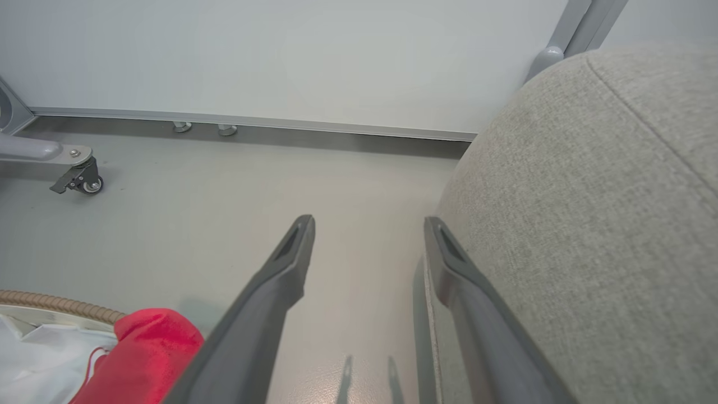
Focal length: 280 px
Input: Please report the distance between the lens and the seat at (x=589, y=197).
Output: 11.2 cm or so.
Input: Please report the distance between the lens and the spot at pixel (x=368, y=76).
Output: 43.1 cm or so.
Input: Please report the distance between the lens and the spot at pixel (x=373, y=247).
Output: 43.0 cm or so.
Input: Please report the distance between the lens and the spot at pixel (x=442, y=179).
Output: 52.6 cm or so.
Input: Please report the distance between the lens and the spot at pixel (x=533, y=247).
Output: 12.8 cm or so.
